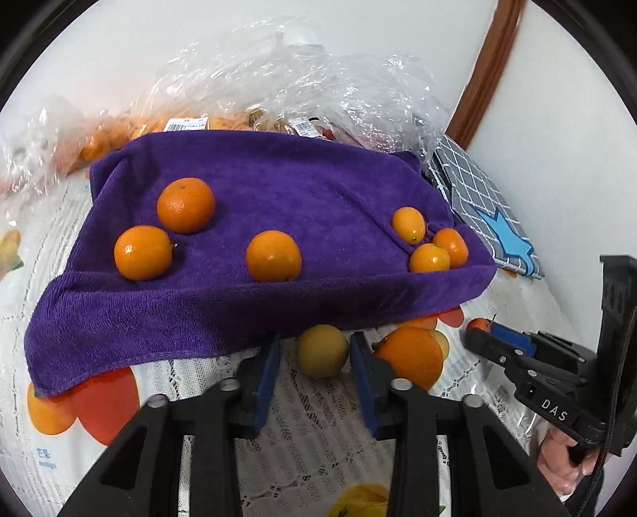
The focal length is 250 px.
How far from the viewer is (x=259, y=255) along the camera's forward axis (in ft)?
0.428

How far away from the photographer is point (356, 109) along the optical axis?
0.313 metres

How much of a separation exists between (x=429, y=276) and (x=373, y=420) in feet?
0.349

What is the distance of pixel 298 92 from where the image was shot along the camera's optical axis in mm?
283

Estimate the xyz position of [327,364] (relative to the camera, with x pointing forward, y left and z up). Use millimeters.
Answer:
(107, -6, -41)

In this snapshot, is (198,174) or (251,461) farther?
(198,174)

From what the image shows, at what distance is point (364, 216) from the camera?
0.747ft

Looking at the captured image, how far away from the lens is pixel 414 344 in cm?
11.2

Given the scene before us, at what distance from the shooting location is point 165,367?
101mm

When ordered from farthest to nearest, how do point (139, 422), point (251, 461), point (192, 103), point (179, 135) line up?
point (192, 103)
point (179, 135)
point (251, 461)
point (139, 422)

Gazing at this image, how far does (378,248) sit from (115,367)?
20.6 cm

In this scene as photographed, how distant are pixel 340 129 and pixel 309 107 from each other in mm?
54

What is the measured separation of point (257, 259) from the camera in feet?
0.429

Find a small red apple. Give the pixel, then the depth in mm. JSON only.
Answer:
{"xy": [478, 324], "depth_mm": 164}

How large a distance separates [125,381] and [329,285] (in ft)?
0.384

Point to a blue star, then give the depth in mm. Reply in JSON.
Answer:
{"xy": [509, 240], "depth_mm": 301}

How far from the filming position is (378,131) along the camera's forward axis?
0.323 meters

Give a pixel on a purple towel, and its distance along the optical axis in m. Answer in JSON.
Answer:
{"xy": [259, 302], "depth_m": 0.104}

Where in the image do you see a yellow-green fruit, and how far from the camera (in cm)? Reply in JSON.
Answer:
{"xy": [323, 350], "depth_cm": 10.6}

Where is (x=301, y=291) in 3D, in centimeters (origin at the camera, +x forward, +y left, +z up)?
(11.1, 0.6, -0.7)

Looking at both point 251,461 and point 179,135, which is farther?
point 179,135
